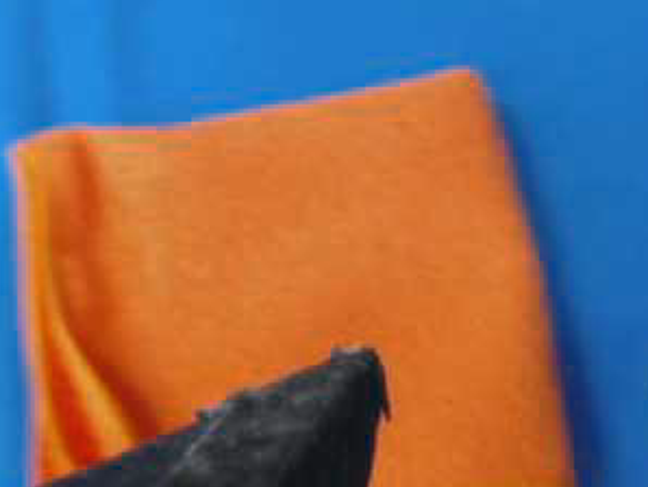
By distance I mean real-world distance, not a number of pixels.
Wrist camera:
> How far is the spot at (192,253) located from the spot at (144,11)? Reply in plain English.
The distance from the spot at (192,253) to the spot at (144,11) is 11.2 centimetres.
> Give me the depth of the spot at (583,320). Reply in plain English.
The distance from the camera to the spot at (583,320) is 41.1 centimetres.
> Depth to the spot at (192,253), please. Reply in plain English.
Looking through the camera, the spot at (192,253) is about 42.1 centimetres away.
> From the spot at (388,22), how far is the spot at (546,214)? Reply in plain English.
The direct distance between the spot at (388,22) and the spot at (546,214) works out to 9.4 centimetres.
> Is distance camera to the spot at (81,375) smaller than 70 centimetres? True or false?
true
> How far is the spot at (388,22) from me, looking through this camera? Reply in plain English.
The distance between the camera and the spot at (388,22) comes out to 48.1 centimetres.
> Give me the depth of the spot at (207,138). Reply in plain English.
The camera is separated from the spot at (207,138) by 43.9 centimetres.
